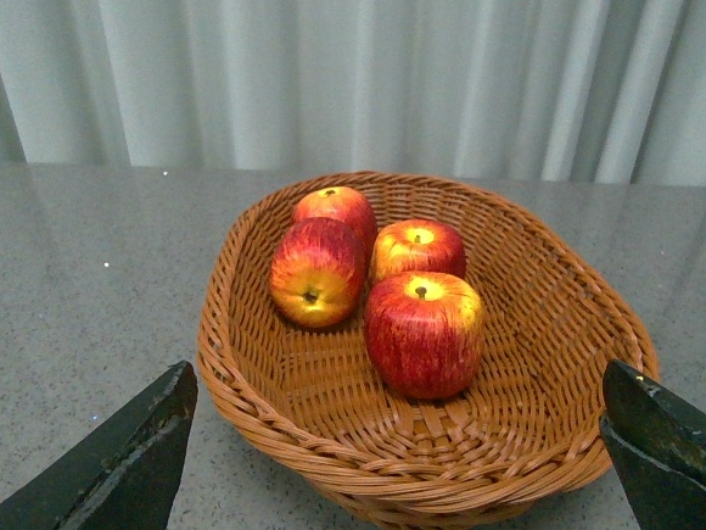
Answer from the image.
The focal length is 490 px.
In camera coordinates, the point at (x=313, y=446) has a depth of 0.187 metres.
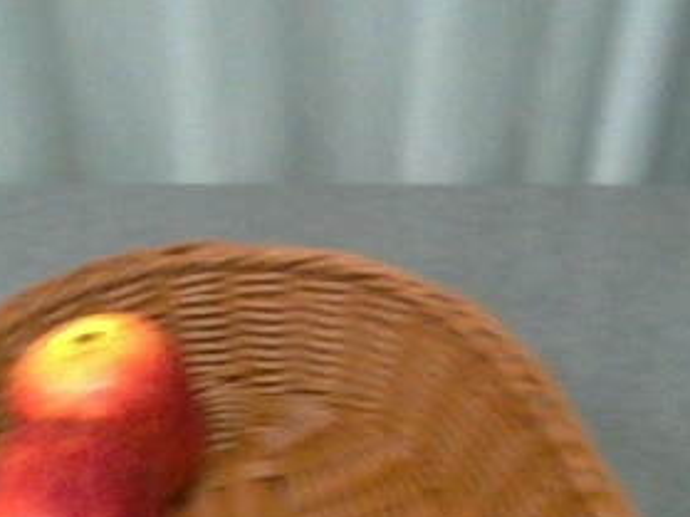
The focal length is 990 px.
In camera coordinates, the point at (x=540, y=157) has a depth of 0.668 metres.
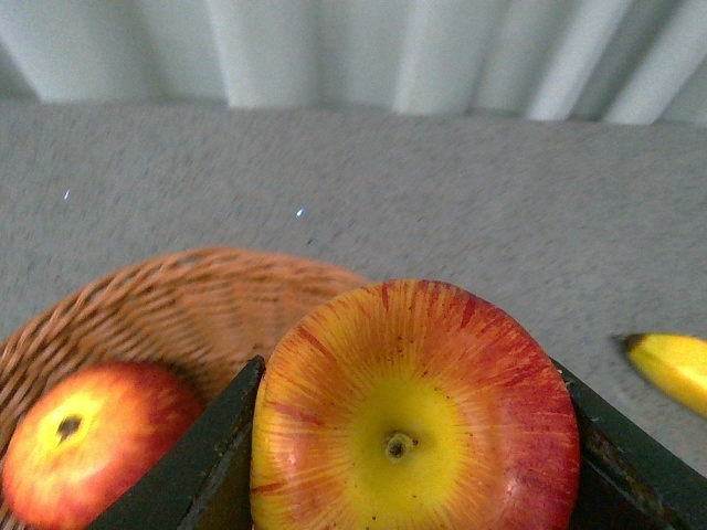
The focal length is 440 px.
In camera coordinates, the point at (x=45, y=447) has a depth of 0.154 metres.
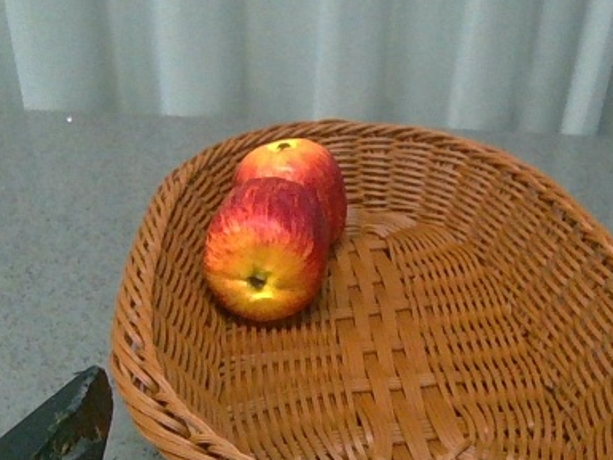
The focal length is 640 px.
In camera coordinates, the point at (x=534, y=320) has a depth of 0.337 metres.
